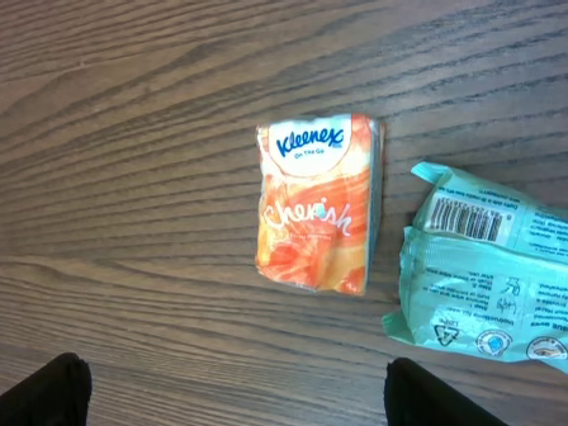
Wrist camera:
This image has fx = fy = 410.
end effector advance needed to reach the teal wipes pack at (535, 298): 5.6cm
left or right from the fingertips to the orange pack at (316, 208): right
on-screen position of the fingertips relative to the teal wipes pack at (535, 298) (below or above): below
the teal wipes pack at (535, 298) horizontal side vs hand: right
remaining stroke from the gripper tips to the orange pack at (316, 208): 9.2cm
